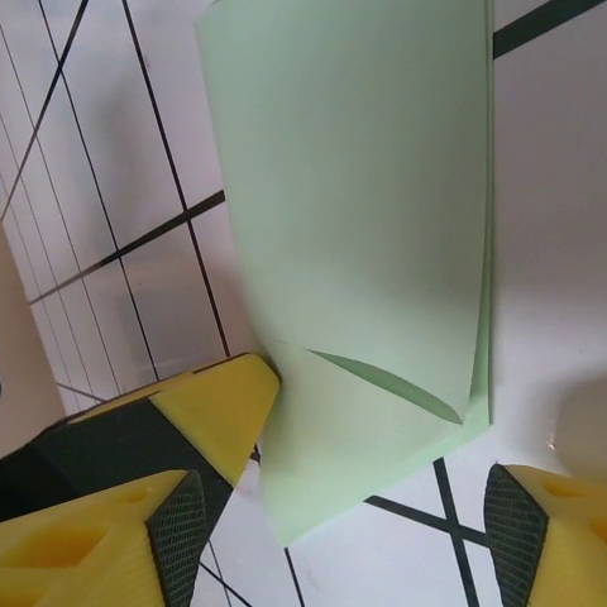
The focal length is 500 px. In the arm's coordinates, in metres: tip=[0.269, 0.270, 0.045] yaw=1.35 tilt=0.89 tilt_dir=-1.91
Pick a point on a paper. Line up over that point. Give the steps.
Paper: at (352, 114)
Going straight down, the gripper lands at: (457, 425)
Offset right in the image ≈ -0.032 m
Offset up in the image ≈ 0.066 m
Image right, in the arm's axes = (cos(yaw), sin(yaw)) = (cos(1.35), sin(1.35)) = (0.219, 0.976)
Image up, in the arm's axes = (-sin(yaw), cos(yaw)) = (-0.976, 0.219)
Move = offset right · image right + offset up · image up = -0.032 · (0.219, 0.976) + 0.066 · (-0.976, 0.219) = (-0.071, -0.017) m
New position = tip + move = (0.269, 0.270) + (-0.071, -0.017) = (0.198, 0.253) m
Length of the move = √((-0.071)² + (-0.017)²) = 0.073 m
Already lined up (within 0.02 m)? 0.073 ≥ 0.02, so no
